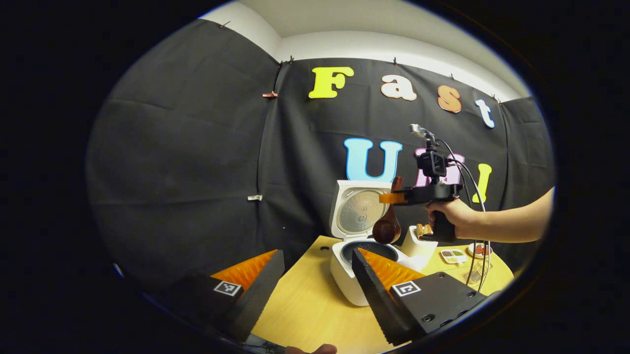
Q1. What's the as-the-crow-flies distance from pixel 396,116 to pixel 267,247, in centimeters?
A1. 123.9 cm

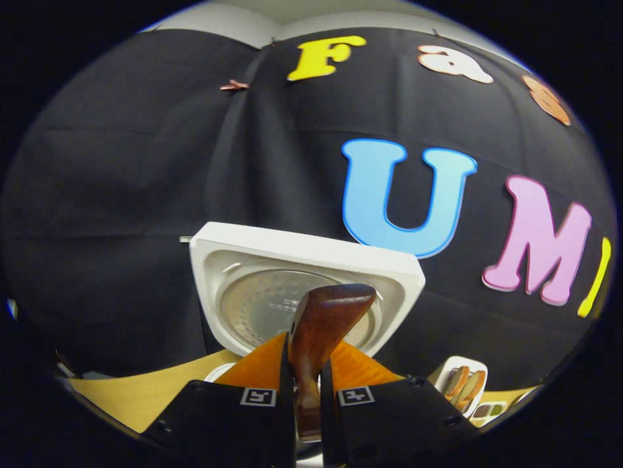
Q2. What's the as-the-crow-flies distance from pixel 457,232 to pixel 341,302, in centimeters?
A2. 46.9 cm

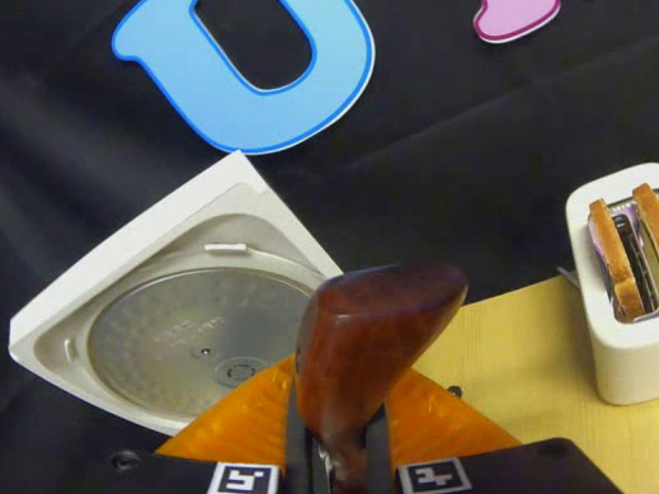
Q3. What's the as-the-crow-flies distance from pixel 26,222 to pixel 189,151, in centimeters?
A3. 37.6 cm

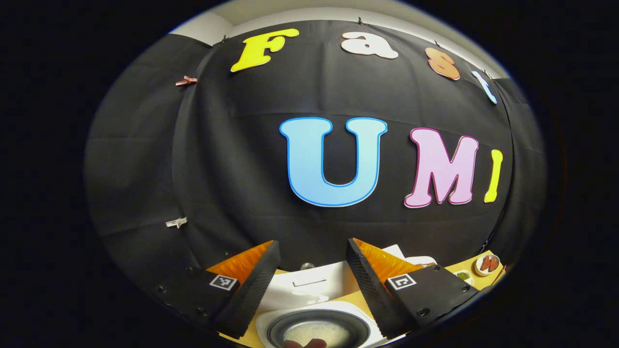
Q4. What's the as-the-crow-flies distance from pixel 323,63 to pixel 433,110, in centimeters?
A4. 43.3 cm

